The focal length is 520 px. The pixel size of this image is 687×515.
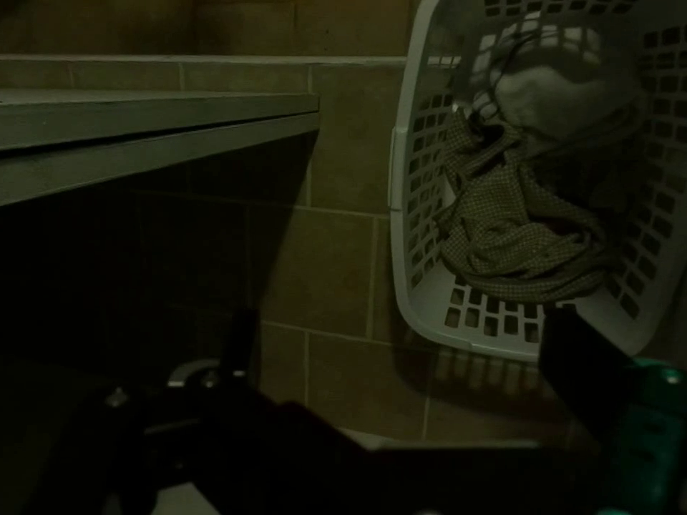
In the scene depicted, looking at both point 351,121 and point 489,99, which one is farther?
point 351,121

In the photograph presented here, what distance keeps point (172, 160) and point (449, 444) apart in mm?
1072

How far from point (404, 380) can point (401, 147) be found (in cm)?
68.6

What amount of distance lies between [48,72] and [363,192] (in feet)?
2.935

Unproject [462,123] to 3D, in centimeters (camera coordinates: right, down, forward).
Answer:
(22.8, -26.0, 103.7)

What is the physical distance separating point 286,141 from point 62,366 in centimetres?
111.7

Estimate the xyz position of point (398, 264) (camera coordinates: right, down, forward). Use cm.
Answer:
(9.6, 1.2, 94.4)

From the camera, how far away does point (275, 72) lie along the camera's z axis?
3.769ft

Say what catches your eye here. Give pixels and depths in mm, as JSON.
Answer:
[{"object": "crumpled checked cloth", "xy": [515, 244], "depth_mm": 1018}]

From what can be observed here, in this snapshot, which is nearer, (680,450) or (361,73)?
(680,450)

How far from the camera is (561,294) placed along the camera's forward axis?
1014 millimetres

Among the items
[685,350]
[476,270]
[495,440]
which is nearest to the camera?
[685,350]

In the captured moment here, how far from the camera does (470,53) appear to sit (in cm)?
101.5

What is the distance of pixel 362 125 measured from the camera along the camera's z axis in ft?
3.722

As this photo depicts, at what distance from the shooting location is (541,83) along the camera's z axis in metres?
0.924

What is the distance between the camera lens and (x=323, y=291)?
130.6cm

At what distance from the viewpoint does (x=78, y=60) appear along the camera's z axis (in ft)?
4.221

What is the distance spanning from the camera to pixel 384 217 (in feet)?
3.917
